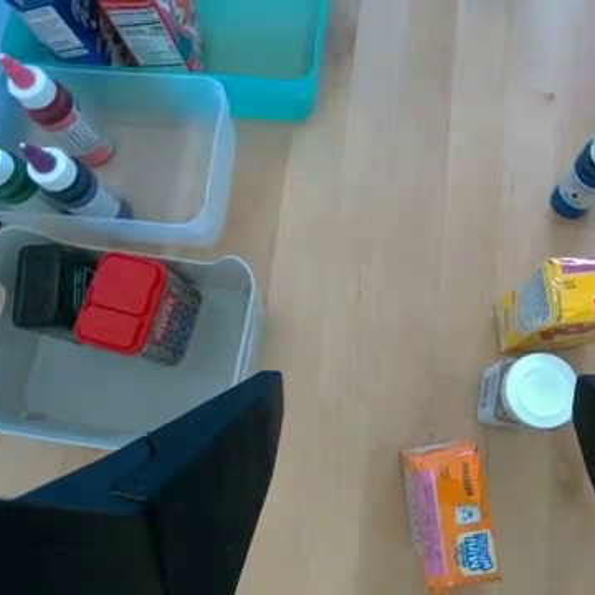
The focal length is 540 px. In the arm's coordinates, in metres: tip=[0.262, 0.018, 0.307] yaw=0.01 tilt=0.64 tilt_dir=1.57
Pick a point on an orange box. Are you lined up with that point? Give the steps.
Orange box: pixel (450, 513)
Spot straight below the gripper: (389, 444)
Offset right in the image ≈ 0.030 m
Offset up in the image ≈ -0.039 m
Image right, in the arm's axes = (cos(yaw), sin(yaw)) = (cos(0.01), sin(0.01)) = (1.000, 0.010)
Image up, in the arm's axes = (-sin(yaw), cos(yaw)) = (-0.010, 1.000)
Move = offset right · image right + offset up · image up = 0.030 · (1.000, 0.010) + (-0.039) · (-0.010, 1.000) = (0.030, -0.039) m
New position = tip + move = (0.262, 0.018) + (0.030, -0.039) = (0.292, -0.021) m
Length of the move = √(0.030² + (-0.039)²) = 0.049 m
Lined up (within 0.02 m)? 0.049 ≥ 0.02, so no
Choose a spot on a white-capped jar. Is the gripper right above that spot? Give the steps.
White-capped jar: pixel (529, 392)
Spot straight below the gripper: (389, 444)
Offset right in the image ≈ 0.081 m
Offset up in the image ≈ 0.026 m
Image right, in the arm's axes = (cos(yaw), sin(yaw)) = (cos(0.01), sin(0.01)) = (1.000, 0.010)
Image up, in the arm's axes = (-sin(yaw), cos(yaw)) = (-0.010, 1.000)
Move = offset right · image right + offset up · image up = 0.081 · (1.000, 0.010) + 0.026 · (-0.010, 1.000) = (0.081, 0.027) m
New position = tip + move = (0.262, 0.018) + (0.081, 0.027) = (0.343, 0.045) m
Length of the move = √(0.081² + 0.027²) = 0.085 m
Lined up (within 0.02 m)? 0.085 ≥ 0.02, so no
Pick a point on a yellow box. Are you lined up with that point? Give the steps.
Yellow box: pixel (589, 301)
Spot straight below the gripper: (389, 444)
Offset right in the image ≈ 0.114 m
Offset up in the image ≈ 0.077 m
Image right, in the arm's axes = (cos(yaw), sin(yaw)) = (cos(0.01), sin(0.01)) = (1.000, 0.010)
Image up, in the arm's axes = (-sin(yaw), cos(yaw)) = (-0.010, 1.000)
Move = offset right · image right + offset up · image up = 0.114 · (1.000, 0.010) + 0.077 · (-0.010, 1.000) = (0.113, 0.078) m
New position = tip + move = (0.262, 0.018) + (0.113, 0.078) = (0.375, 0.096) m
Length of the move = √(0.113² + 0.078²) = 0.137 m
Lined up (within 0.02 m)? 0.137 ≥ 0.02, so no
